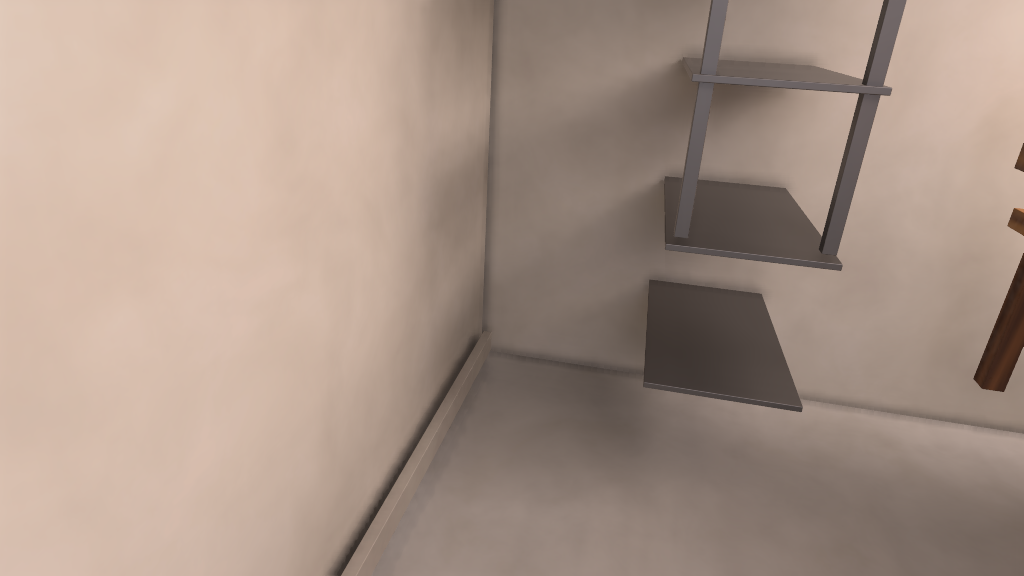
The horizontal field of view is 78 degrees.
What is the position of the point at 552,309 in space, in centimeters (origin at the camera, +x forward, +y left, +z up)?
(222.3, -14.3, -7.6)

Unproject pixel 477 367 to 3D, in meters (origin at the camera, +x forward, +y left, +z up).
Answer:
(2.072, 0.114, -0.262)

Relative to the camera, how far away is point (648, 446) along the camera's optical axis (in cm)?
186.4

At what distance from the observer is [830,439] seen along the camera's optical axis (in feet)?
6.38

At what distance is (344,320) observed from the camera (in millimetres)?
1162

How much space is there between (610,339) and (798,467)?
712 millimetres

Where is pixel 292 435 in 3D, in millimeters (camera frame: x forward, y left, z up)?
(1028, 359, -241)

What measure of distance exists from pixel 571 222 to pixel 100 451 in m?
1.62

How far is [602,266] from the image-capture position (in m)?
2.12

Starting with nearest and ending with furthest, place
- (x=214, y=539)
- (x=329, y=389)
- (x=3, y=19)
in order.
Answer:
(x=3, y=19)
(x=214, y=539)
(x=329, y=389)

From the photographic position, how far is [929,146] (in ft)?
5.82

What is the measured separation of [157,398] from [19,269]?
0.754ft

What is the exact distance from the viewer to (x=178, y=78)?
2.224 ft

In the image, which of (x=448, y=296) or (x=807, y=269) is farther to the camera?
(x=807, y=269)

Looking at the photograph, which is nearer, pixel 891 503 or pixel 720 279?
pixel 891 503

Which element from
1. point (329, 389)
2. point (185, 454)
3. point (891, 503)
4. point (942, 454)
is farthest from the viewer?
point (942, 454)

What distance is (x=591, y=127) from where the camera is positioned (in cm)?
195.6

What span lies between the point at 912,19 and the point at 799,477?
1277 mm

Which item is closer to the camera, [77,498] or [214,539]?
[77,498]

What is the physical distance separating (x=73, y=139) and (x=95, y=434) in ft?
0.95

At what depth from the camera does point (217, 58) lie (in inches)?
28.88

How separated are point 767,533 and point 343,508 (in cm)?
103.5

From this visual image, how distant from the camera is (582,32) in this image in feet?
6.09
